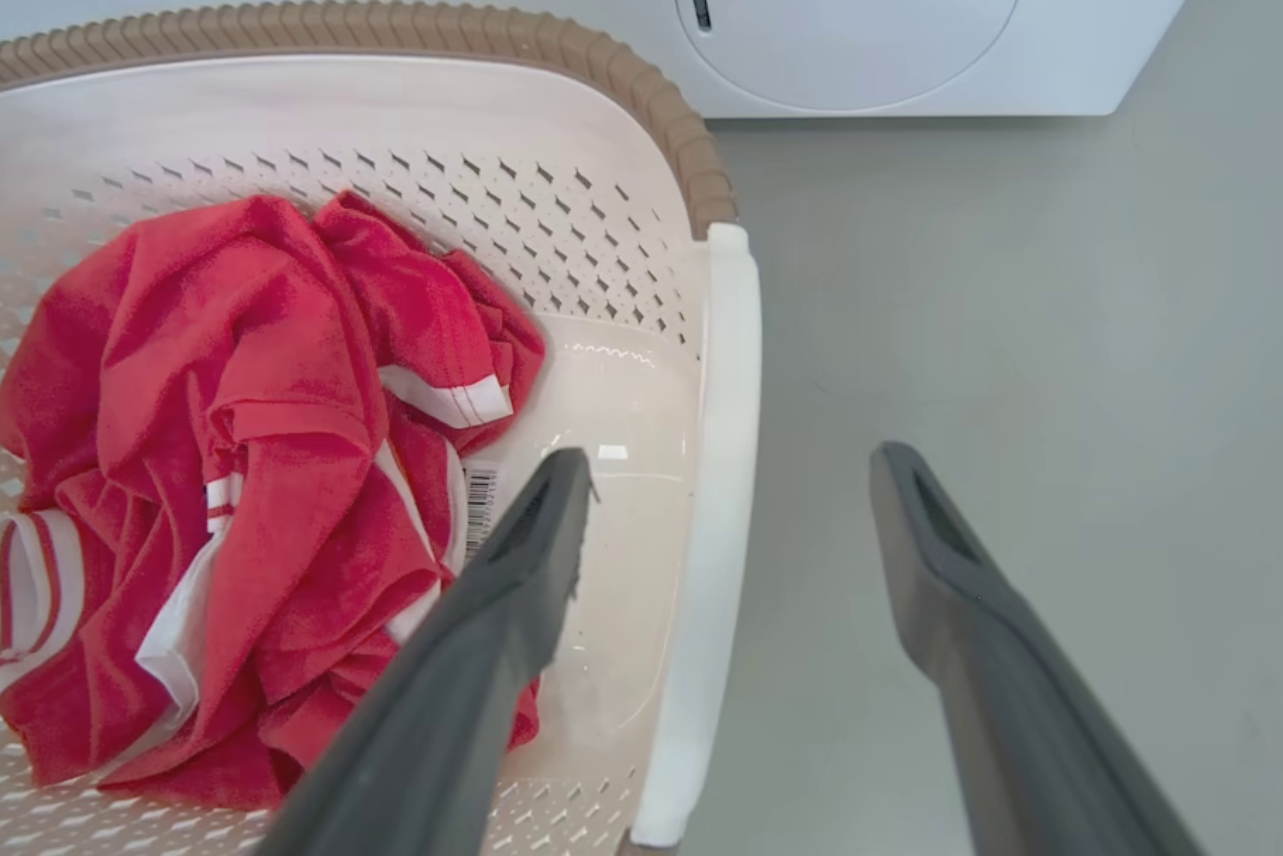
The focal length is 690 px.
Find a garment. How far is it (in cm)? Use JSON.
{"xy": [269, 364], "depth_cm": 22.0}
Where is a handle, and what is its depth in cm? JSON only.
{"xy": [1059, 790], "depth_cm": 6.0}
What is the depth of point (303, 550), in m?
0.219
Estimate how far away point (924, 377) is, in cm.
27.8
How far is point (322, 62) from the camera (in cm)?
18.7
